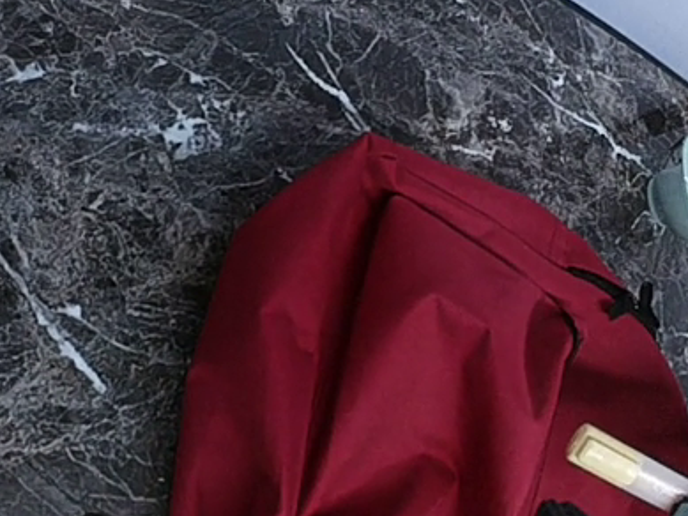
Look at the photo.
Distance of the point at (x=4, y=455) from the lens, in cm? Just the number. Answer: 24.2
In terms of distance from the camera, by what margin does the point at (x=453, y=113) exceed the point at (x=144, y=25), in cm? Just the number. Answer: 12.2
What is the true 3D distance from the point at (x=4, y=455) to the point at (x=144, y=25), in cm? Just the number. Answer: 23.9
